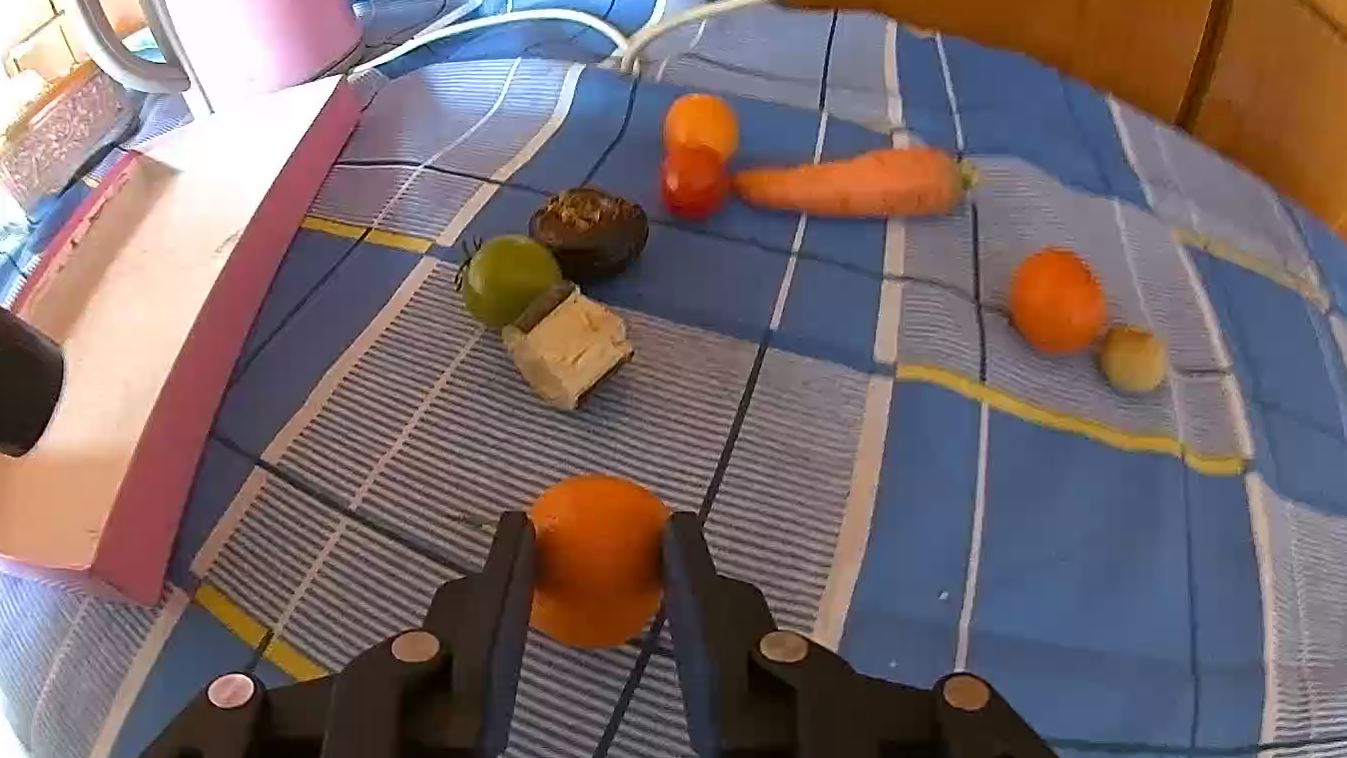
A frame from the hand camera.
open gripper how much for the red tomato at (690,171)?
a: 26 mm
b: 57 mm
a
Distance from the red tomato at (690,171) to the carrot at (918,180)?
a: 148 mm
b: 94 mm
b
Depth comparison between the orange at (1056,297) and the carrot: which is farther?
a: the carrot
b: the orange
a
